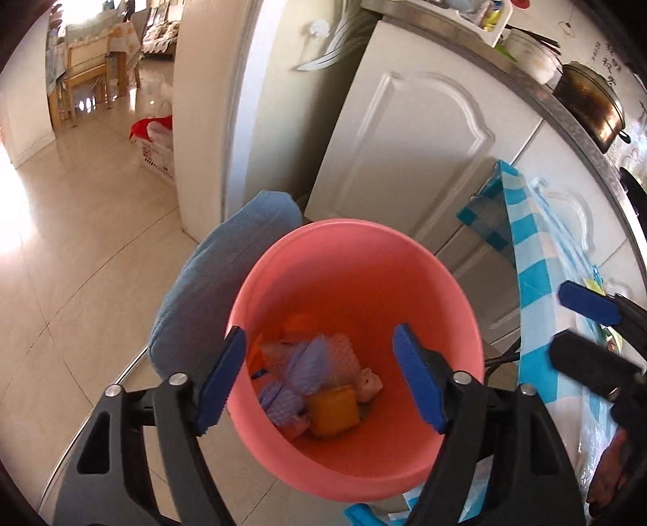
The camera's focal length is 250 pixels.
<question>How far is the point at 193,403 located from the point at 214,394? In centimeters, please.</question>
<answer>about 1.0 cm</answer>
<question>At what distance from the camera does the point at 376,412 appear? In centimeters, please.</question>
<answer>about 27.8 cm</answer>
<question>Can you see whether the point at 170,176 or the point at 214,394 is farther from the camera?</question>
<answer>the point at 170,176</answer>
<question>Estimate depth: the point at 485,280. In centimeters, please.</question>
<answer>about 59.2 cm</answer>
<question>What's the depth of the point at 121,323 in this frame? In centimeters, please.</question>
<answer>about 54.0 cm</answer>
